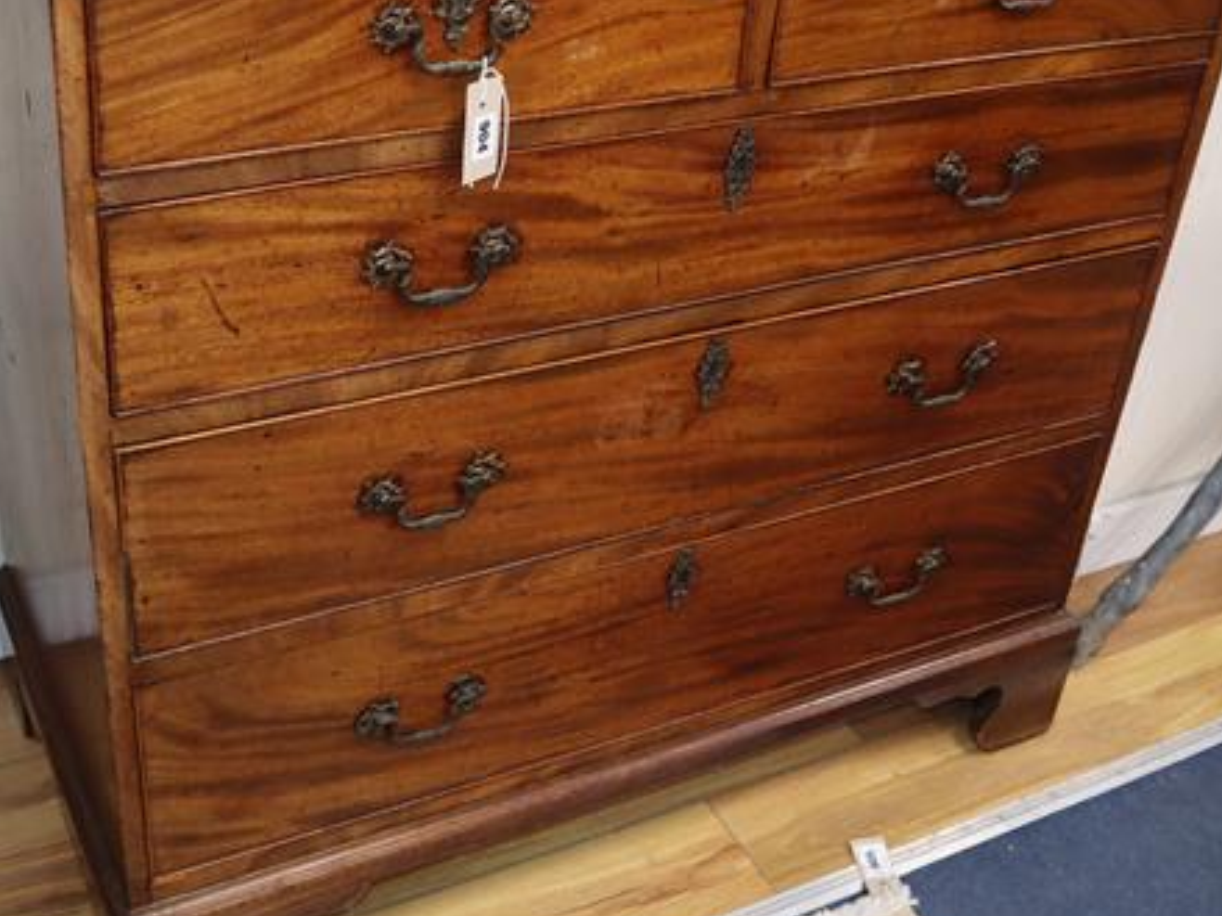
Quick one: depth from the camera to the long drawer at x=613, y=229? about 205.7 centimetres
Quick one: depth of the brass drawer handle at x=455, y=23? about 188.4 centimetres
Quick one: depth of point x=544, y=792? about 233.4 centimetres
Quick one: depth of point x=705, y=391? about 219.2 centimetres
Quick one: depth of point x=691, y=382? about 218.1 centimetres
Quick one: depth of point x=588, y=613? about 225.7 centimetres
